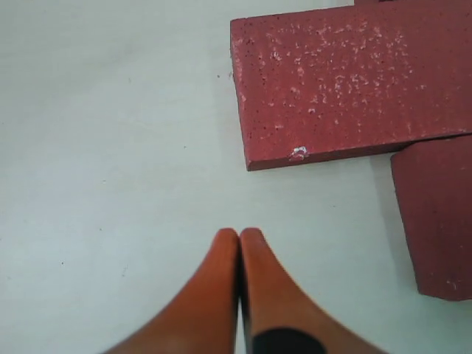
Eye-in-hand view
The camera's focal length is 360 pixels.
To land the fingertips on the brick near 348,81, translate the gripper 3.5 inches right, 1.1 inches up and 7.6 inches forward.
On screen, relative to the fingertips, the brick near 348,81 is higher.
